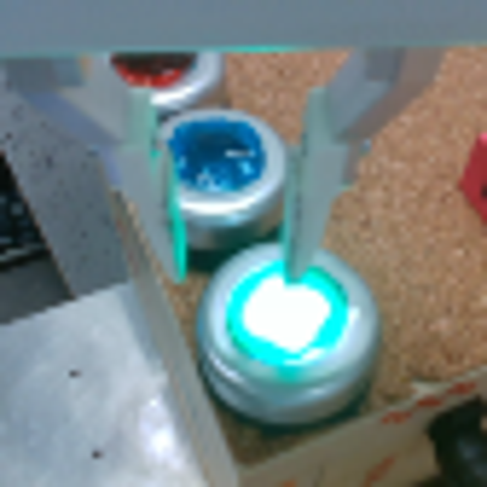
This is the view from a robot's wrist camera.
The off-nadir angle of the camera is 36 degrees.
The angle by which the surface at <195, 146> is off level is 12 degrees.
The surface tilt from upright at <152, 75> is 75 degrees.
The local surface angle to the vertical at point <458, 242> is 90 degrees.
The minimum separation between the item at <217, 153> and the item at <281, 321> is 39 mm.
